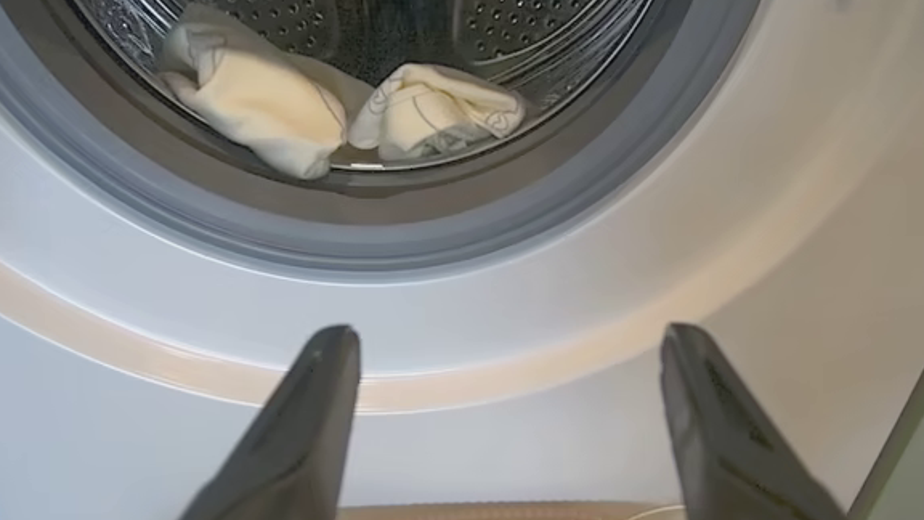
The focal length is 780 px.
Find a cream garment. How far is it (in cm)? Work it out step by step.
Pixel: (432, 114)
Edge pixels: (353, 116), (524, 103)
Span in the image = sqrt((524 - 353)^2 + (116 - 103)^2) = 171 px
True span ≈ 9.4 cm
Distance from the camera = focal length * true span / span in the image = 780 * 9.4 / 171 = 42.9 cm
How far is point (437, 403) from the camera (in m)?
0.429
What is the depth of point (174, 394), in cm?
41.0
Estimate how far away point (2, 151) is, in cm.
34.2
